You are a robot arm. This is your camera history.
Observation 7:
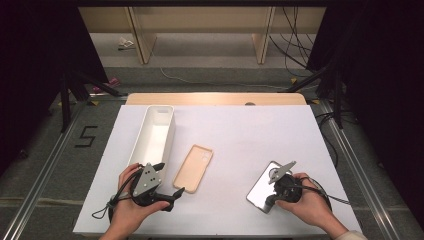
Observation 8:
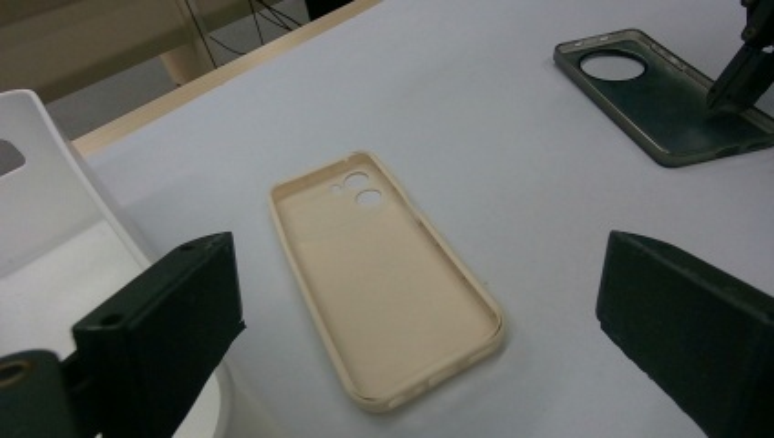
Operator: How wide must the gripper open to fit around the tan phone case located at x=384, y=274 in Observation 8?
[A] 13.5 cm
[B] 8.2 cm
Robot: B
